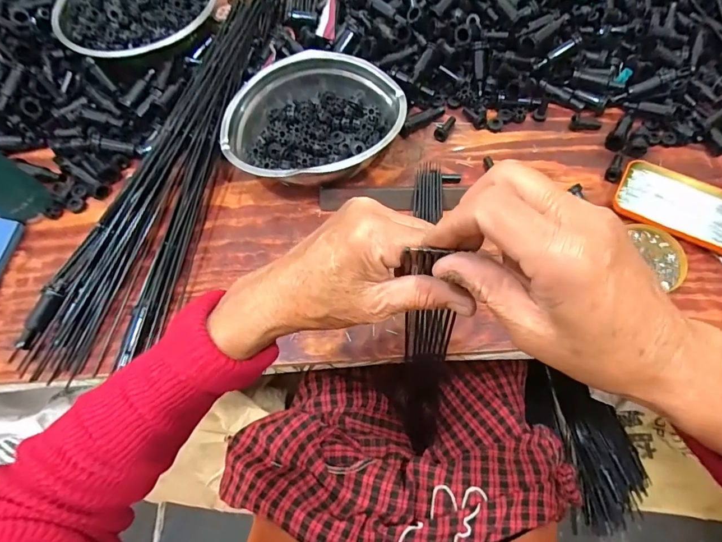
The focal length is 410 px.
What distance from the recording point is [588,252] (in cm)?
15.9

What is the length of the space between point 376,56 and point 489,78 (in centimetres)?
15.5

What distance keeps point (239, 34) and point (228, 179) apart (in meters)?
0.203

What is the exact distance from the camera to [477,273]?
0.664 feet

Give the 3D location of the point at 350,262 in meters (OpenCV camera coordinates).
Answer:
(-0.005, -0.005, 0.230)

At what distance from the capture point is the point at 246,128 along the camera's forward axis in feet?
1.767

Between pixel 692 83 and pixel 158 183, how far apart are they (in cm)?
68.7

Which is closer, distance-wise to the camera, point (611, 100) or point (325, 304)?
point (325, 304)

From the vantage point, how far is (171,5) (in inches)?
24.33

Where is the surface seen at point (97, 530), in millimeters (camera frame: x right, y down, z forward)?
(-161, 161, 271)

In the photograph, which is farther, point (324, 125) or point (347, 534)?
point (324, 125)

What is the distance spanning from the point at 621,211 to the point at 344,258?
1.265ft

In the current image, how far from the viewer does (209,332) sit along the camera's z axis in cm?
25.5

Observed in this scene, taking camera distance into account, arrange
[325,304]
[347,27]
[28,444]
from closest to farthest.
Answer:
[325,304]
[28,444]
[347,27]

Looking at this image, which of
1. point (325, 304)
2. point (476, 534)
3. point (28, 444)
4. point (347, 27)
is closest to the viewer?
point (325, 304)

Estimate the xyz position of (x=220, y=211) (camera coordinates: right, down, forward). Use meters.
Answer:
(-0.173, -0.074, 0.530)

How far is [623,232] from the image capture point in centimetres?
17.0

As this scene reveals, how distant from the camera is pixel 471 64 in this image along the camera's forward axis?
0.541 meters

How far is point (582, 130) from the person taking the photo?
0.512 meters

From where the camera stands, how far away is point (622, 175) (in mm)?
455

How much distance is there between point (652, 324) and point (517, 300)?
5.7cm

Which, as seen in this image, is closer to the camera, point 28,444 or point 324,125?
point 28,444

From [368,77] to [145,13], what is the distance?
348mm
